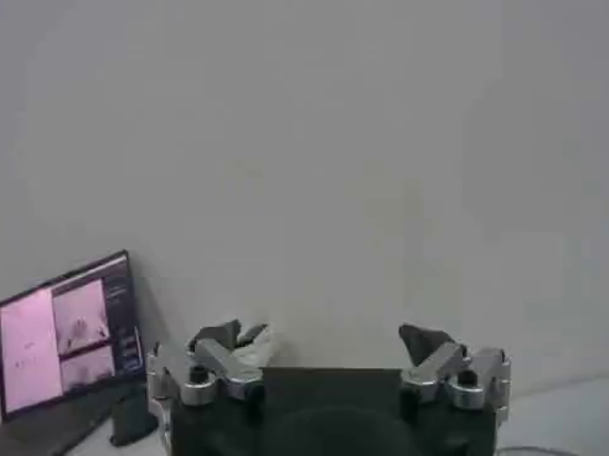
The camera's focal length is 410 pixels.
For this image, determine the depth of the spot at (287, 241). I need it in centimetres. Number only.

73.6

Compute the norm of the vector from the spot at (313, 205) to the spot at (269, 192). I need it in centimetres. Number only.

8.3

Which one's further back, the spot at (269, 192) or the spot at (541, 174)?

spot at (269, 192)

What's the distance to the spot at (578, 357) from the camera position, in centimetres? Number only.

62.9

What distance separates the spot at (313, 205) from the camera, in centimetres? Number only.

71.6

